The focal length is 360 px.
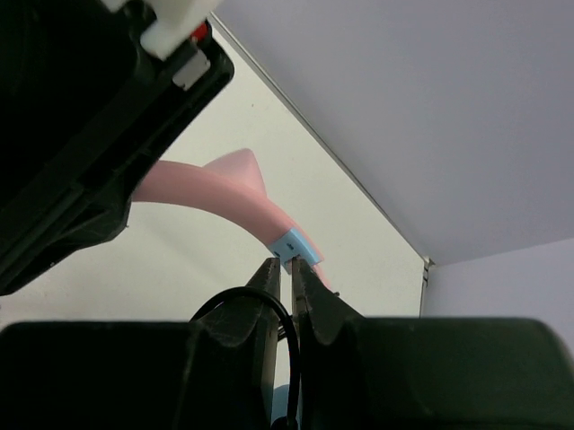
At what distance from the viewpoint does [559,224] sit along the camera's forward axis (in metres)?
0.700

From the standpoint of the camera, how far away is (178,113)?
9.2cm

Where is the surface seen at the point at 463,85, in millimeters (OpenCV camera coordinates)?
(287, -211, 573)

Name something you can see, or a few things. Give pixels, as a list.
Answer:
- thin black cable [286, 327]

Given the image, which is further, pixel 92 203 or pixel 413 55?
pixel 413 55

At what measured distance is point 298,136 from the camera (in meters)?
0.668

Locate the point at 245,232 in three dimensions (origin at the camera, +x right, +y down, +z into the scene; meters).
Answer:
(-0.060, 0.026, 0.511)

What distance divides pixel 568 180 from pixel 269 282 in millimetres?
730

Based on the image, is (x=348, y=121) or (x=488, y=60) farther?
(x=348, y=121)

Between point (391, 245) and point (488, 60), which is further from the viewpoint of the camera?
point (391, 245)

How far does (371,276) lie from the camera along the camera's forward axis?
69.4 centimetres

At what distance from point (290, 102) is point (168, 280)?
0.442 meters

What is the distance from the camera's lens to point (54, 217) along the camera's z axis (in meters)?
0.089

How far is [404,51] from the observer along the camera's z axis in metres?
0.565

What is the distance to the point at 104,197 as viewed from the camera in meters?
0.129

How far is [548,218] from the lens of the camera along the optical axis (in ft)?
2.293

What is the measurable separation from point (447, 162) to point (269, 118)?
354mm
